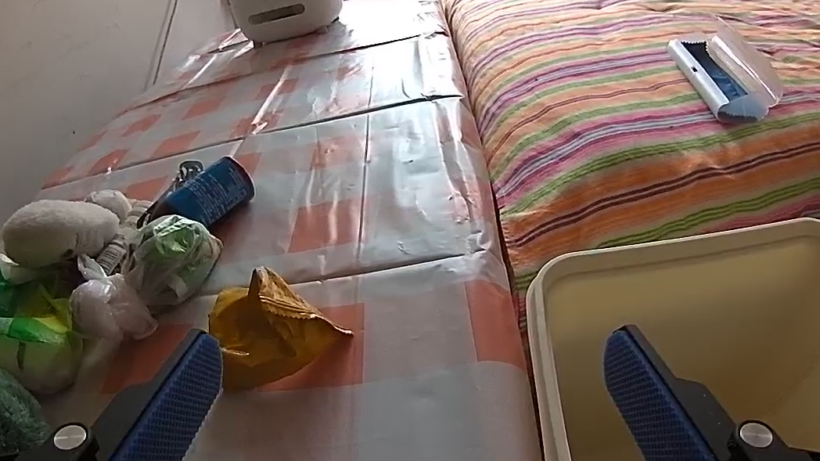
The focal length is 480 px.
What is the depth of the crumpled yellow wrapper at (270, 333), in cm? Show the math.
Actual size: about 4.9 cm
Edges: (241, 287), (295, 373)
Size in pixels = sqrt((295 - 241)^2 + (373 - 287)^2) = 102 px
Distance = focal length * actual size / size in pixels = 480 * 4.9 / 102 = 23.1 cm
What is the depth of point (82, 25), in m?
0.838
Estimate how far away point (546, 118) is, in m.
0.417
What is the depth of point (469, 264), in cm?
27.8
